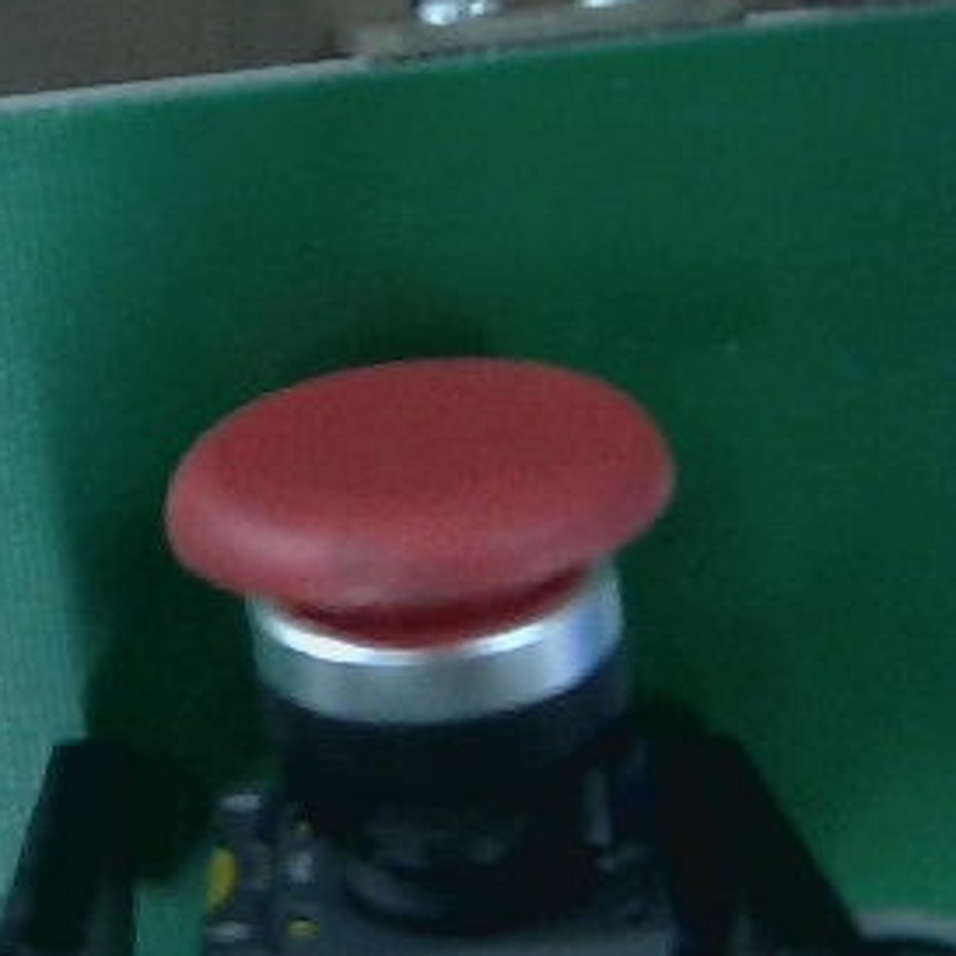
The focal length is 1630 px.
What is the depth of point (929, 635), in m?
0.152
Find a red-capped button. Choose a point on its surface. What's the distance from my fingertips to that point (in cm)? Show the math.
Where the fingertips would meet: pixel (389, 828), depth ≈ 16.0 cm
Red-capped button: pixel (421, 502), depth ≈ 12.2 cm
Ahead = object depth − fingertip depth = 12.2 − 16.0 = -3.8 cm
Right of the fingertips ≈ 0.0 cm
Down from the fingertips ≈ -3.8 cm
Straight-line distance = √(ahead² + right² + down²) = √((-3.8)² + 0.0² + (-3.8)²) = 5.4 cm
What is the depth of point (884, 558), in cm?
15.1
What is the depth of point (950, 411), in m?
0.148
